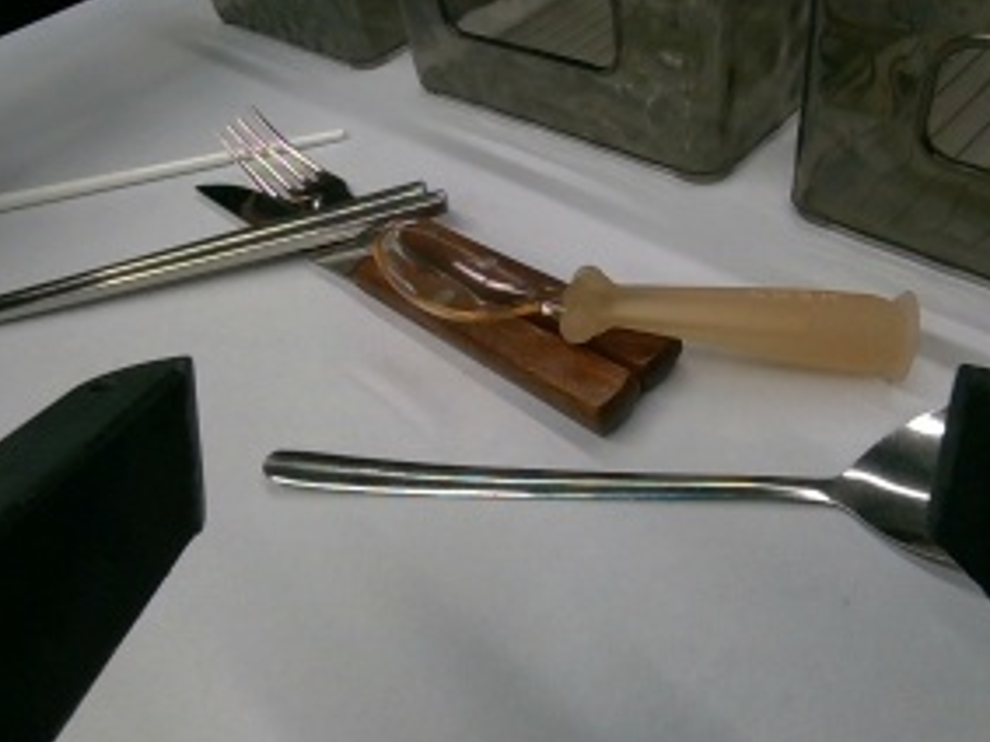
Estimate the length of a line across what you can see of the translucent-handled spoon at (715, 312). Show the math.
Real span: about 13.5 cm
Opposite edges: (380, 264), (917, 342)
Span in pixels = sqrt((917 - 380)^2 + (342 - 264)^2) = 543 px
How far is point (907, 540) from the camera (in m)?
0.147
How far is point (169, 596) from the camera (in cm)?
17.1
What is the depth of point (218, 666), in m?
0.158
